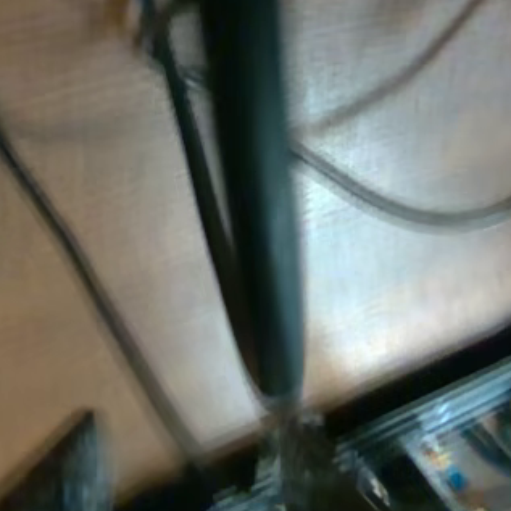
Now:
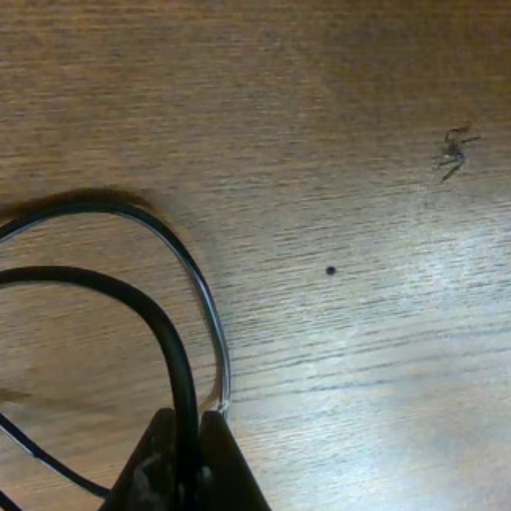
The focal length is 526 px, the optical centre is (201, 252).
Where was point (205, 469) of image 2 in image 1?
on the gripper
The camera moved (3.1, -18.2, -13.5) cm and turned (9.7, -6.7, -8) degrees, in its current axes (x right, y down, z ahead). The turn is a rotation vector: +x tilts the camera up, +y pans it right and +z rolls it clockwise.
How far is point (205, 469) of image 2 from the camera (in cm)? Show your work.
Match in image 1: it moves with the camera, so can't triangulate
Depth ~ 7.1 cm
